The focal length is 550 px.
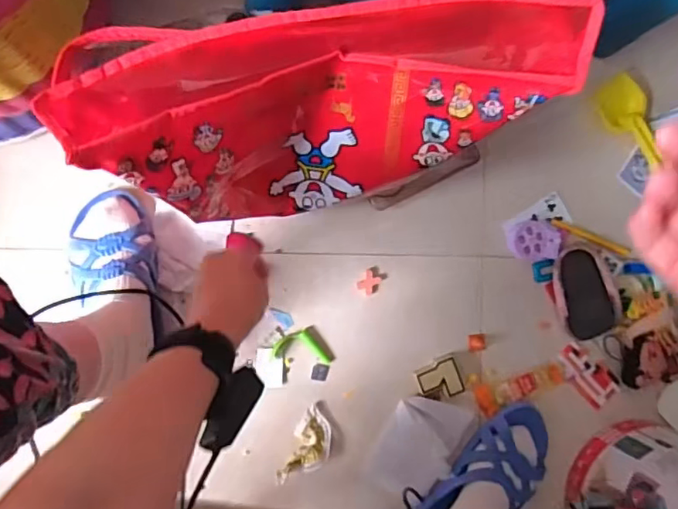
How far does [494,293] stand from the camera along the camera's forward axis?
762 mm

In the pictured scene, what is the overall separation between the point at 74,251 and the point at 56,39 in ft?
0.832

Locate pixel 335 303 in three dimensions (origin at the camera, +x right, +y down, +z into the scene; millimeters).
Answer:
(-4, 64, 721)

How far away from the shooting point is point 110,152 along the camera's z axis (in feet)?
1.416

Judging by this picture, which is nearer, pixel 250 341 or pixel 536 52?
pixel 536 52

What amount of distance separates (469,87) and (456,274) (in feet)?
0.990

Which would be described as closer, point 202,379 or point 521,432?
point 202,379

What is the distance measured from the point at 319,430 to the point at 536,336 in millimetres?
327

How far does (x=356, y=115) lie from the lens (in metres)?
0.564

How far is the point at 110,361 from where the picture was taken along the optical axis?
0.541m

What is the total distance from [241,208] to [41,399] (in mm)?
287

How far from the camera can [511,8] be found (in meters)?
0.472

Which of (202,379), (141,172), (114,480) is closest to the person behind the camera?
(114,480)

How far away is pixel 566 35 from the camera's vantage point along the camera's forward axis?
1.570 ft

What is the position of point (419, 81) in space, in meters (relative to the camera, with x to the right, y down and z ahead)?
(0.077, -0.165, 0.527)

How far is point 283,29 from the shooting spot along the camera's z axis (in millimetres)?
464

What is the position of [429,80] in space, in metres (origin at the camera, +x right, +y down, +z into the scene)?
(0.086, -0.165, 0.524)

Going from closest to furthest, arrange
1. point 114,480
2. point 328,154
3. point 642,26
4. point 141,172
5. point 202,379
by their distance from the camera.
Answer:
point 114,480
point 202,379
point 141,172
point 328,154
point 642,26

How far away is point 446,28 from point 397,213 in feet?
0.931

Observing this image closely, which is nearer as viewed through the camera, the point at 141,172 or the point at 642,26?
the point at 141,172

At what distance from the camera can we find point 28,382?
38.8 cm

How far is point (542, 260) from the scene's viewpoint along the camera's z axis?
751 mm

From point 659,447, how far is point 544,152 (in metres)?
0.405
